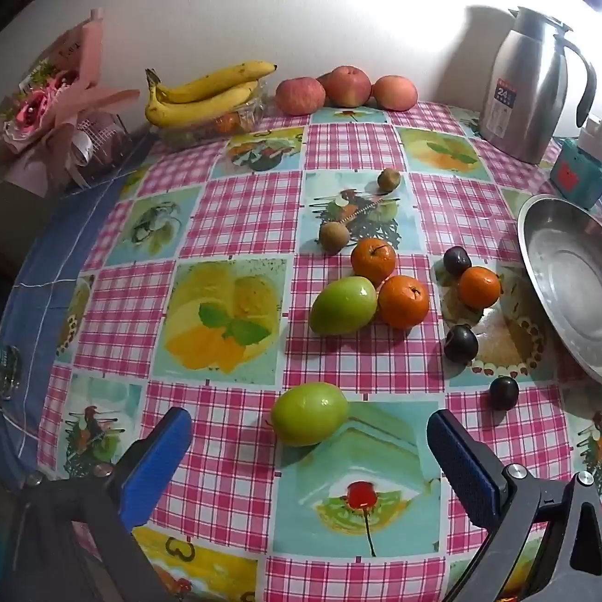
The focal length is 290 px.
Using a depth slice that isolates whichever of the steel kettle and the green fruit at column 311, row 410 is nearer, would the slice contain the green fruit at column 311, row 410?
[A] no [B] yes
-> [B] yes
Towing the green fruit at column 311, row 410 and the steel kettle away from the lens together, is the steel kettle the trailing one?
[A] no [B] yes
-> [A] no
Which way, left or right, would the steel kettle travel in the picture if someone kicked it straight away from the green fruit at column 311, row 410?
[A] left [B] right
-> [B] right
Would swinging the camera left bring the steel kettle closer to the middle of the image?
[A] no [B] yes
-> [A] no
